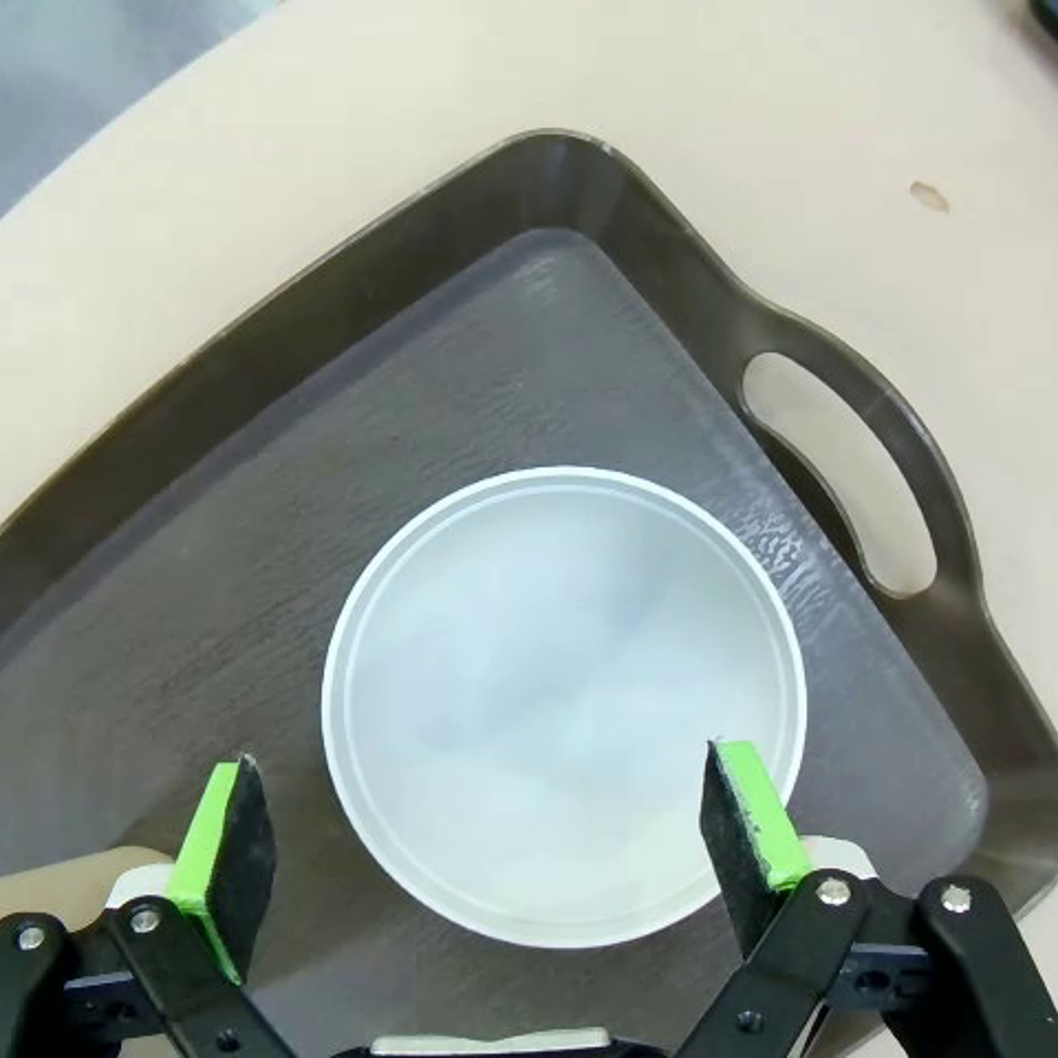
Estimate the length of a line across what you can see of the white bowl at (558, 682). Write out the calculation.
Real span ~ 11.5 cm
Edge pixels: (415, 898), (705, 512)
Span in pixels = sqrt((705 - 415)**2 + (898 - 512)**2) = 483 px
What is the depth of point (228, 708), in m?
0.241
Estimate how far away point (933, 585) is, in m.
0.214
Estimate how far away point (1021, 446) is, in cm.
23.7
